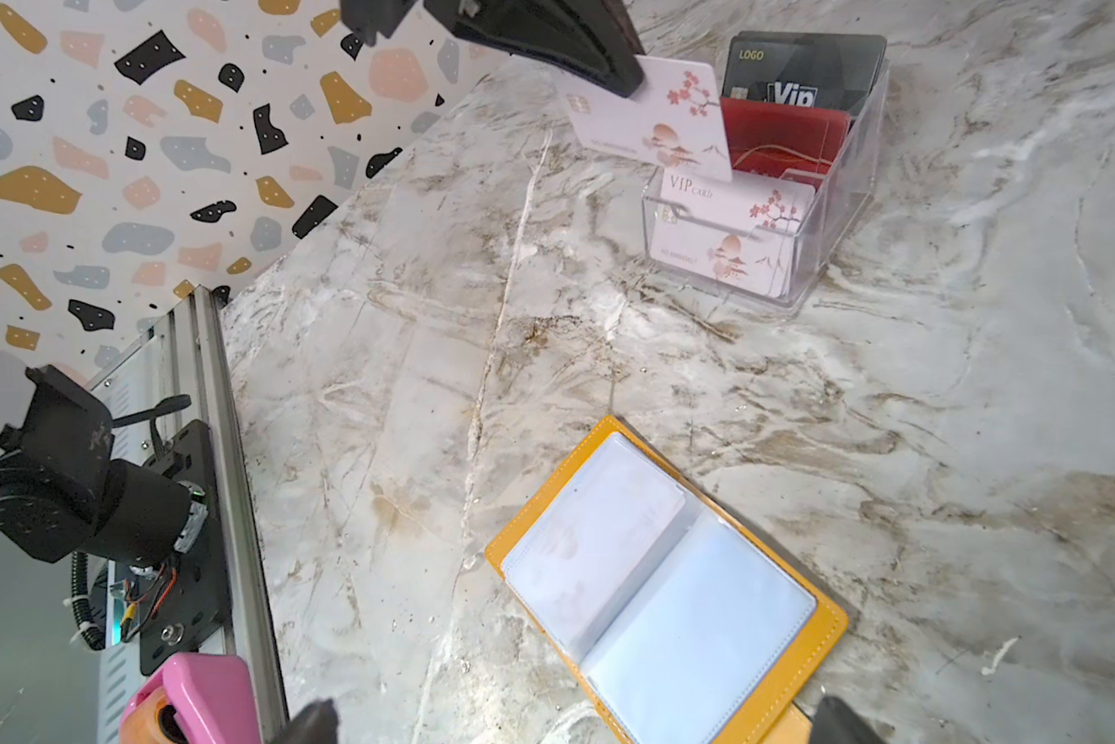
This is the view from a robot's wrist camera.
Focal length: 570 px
Query: Jaw opening for the card holder seen at 690,631? Roughly is fine.
Result: Approximately 0.10 m.
Query: Actual length of the black Vip card seen at 808,67, please. Roughly is fine.
Result: I'd say 0.08 m.
Query: Give an estimate of the overall length of the card holder seen at 690,631. Roughly is fine.
Result: Around 0.16 m long.
Query: In three-dimensional space, how far apart are the pink VIP card seen at 662,127 and the card holder seen at 690,631? Roughly is fine.
Result: 0.21 m or so.
